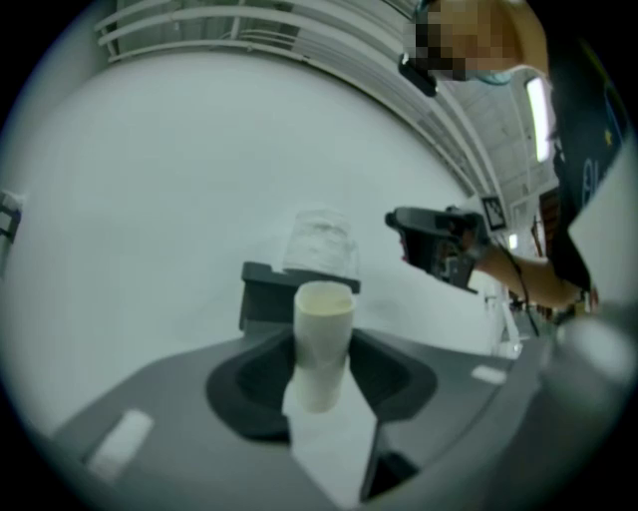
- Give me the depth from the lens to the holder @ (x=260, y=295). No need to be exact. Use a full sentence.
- The holder @ (x=260, y=295) lies at roughly 24cm from the camera.
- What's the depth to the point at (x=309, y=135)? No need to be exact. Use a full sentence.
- The distance between the lens and the point at (x=309, y=135) is 40cm.
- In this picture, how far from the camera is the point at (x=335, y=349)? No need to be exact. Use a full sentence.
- The point at (x=335, y=349) sits 8cm from the camera.
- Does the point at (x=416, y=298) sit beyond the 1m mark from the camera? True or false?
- False
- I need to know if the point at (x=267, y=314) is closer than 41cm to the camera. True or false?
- True
